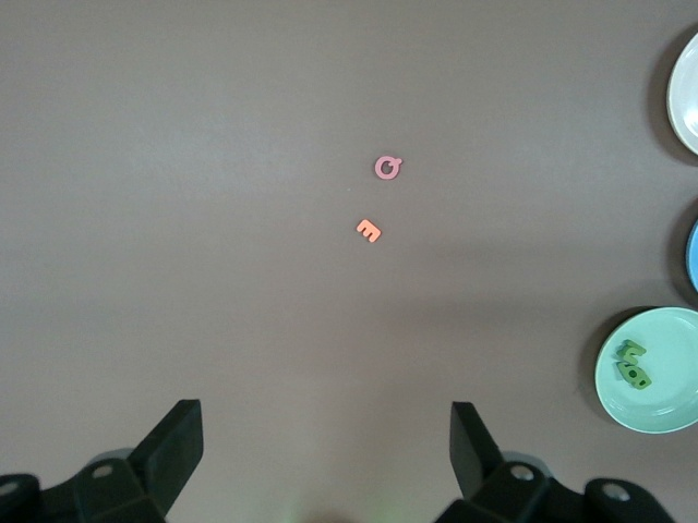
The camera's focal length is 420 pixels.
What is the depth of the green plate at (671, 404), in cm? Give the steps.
Real size ≈ 19.0 cm
Edges: (645, 311), (645, 433)
Size in pixels = 433 - 311 = 122 px
Distance from the camera = focal length · real size / size in pixels = 420 · 19.0 / 122 = 65.4 cm
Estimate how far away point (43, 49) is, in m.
0.58
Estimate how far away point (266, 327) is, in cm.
64.5
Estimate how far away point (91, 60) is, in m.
0.58
